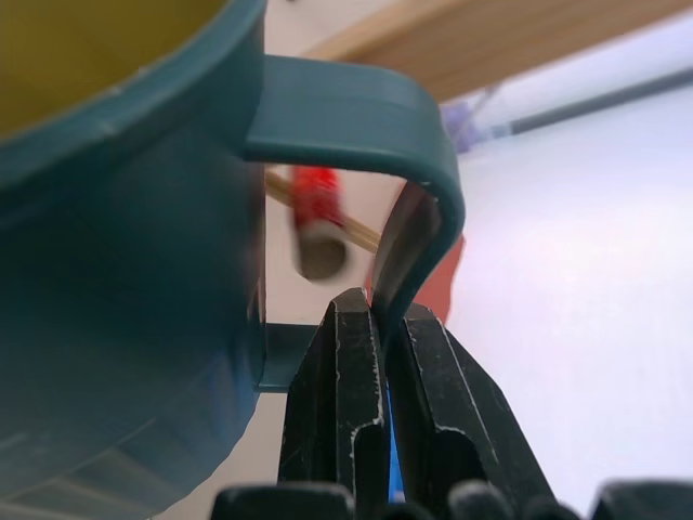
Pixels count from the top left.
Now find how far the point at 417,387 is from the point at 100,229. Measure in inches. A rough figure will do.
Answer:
About 2 inches
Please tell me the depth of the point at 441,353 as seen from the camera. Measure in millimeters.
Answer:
About 69 millimeters
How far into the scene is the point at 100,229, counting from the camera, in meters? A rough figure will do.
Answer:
About 0.05 meters
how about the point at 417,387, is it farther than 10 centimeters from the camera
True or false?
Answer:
False
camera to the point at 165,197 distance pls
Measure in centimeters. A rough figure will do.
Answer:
About 5 centimeters
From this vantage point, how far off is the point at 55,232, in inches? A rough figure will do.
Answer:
About 2 inches
